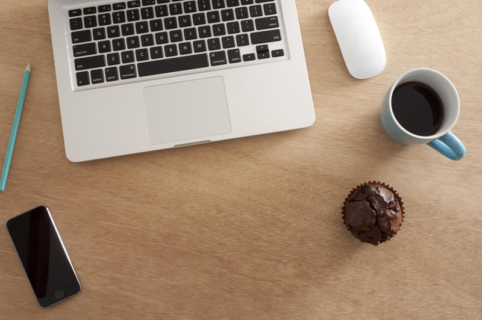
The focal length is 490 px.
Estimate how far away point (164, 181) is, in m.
0.637
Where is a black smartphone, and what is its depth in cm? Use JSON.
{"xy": [44, 256], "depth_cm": 62.2}
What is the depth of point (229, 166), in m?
0.639
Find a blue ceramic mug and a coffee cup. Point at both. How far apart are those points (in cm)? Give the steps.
Blue ceramic mug: pixel (449, 115), depth ≈ 58.5 cm
Coffee cup: pixel (423, 112), depth ≈ 60.4 cm
Gap in the image plane ≈ 2.4 cm
Depth gap = 60.4 - 58.5 = 1.9 cm
Total distance = √(gap in the image plane² + depth gap²) = √(2.4² + 1.9²) = 3.1 cm
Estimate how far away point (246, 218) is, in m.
0.632
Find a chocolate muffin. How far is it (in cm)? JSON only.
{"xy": [373, 212], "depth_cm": 57.8}
